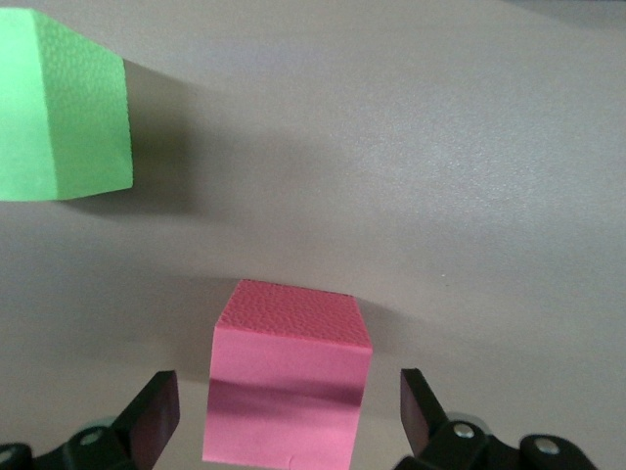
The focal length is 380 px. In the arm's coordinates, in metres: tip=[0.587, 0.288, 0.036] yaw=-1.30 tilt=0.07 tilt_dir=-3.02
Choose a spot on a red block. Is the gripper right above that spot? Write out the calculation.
Red block: pixel (289, 386)
Where the gripper would land: (290, 374)
Error right in the picture ≈ 0.001 m
Error up in the picture ≈ 0.006 m (measured parallel to the ground, though from here the point appears below the landing spot)
Picture right, in the arm's axes = (cos(yaw), sin(yaw)) = (cos(-1.30), sin(-1.30)) = (0.267, -0.964)
Picture up, in the arm's axes = (-sin(yaw), cos(yaw)) = (0.964, 0.267)
Move = error right × picture right + error up × picture up = 0.001 × (0.267, -0.964) + 0.006 × (0.964, 0.267) = (0.006, 0.001) m
Target = tip + move = (0.587, 0.288) + (0.006, 0.001) = (0.593, 0.289) m
Distance to move = √(0.006² + 0.001²) = 0.006 m
Lined up (within 0.02 m)? 0.006 < 0.02, so yes
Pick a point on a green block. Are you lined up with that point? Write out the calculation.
Green block: pixel (64, 109)
Where the gripper would land: (290, 374)
Error right in the picture ≈ -0.075 m
Error up in the picture ≈ 0.110 m
Picture right, in the arm's axes = (cos(yaw), sin(yaw)) = (cos(-1.30), sin(-1.30)) = (0.267, -0.964)
Picture up, in the arm's axes = (-sin(yaw), cos(yaw)) = (0.964, 0.267)
Move = error right × picture right + error up × picture up = -0.075 × (0.267, -0.964) + 0.110 × (0.964, 0.267) = (0.086, 0.102) m
Target = tip + move = (0.587, 0.288) + (0.086, 0.102) = (0.673, 0.390) m
Distance to move = √(0.086² + 0.102²) = 0.133 m
Lined up (within 0.02 m)? 0.133 ≥ 0.02, so no
